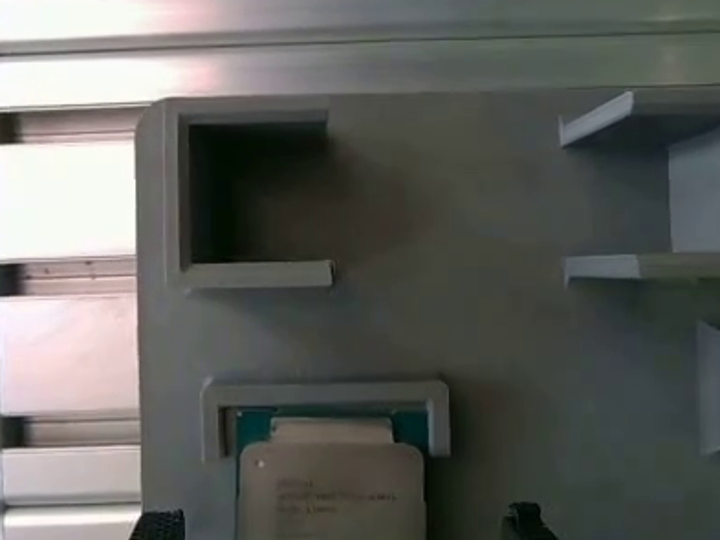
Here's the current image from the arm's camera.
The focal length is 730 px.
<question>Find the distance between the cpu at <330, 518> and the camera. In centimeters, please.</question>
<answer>16.8 centimeters.</answer>
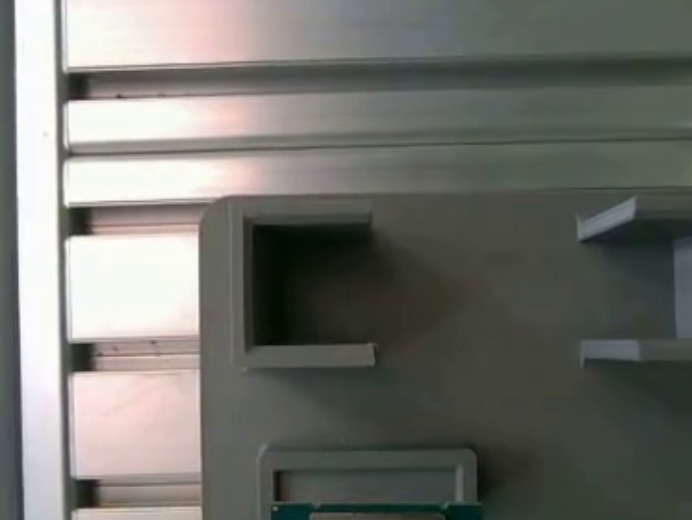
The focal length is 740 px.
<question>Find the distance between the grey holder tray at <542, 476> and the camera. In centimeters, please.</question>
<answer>20.4 centimeters.</answer>
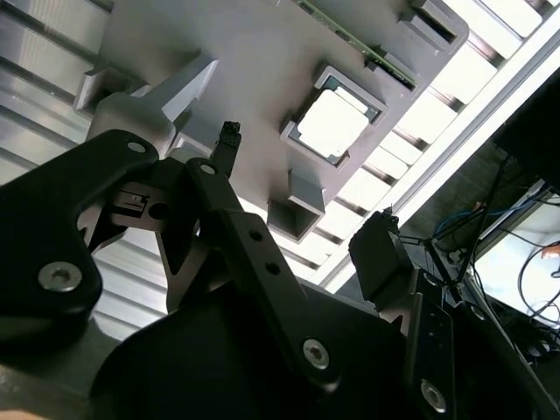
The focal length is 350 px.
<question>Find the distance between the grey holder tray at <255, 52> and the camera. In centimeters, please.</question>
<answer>24.9 centimeters.</answer>
